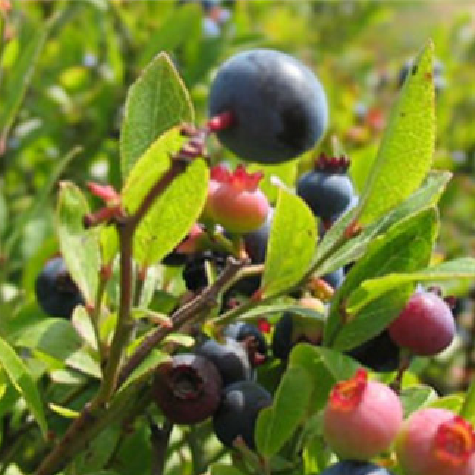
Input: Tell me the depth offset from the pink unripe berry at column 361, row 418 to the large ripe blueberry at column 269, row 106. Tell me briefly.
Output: 2.6 centimetres farther.
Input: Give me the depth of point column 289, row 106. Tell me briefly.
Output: Its depth is about 18.3 centimetres.
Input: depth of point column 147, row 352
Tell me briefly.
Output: I'd estimate 17.1 centimetres.
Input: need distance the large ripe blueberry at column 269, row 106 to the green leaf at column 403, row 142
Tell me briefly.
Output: roughly 2.1 centimetres
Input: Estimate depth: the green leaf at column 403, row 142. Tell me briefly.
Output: It's 16.5 centimetres away.
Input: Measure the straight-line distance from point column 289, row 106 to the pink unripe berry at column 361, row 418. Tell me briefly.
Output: approx 4.2 centimetres
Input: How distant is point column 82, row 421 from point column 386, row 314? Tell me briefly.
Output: About 3.4 centimetres.
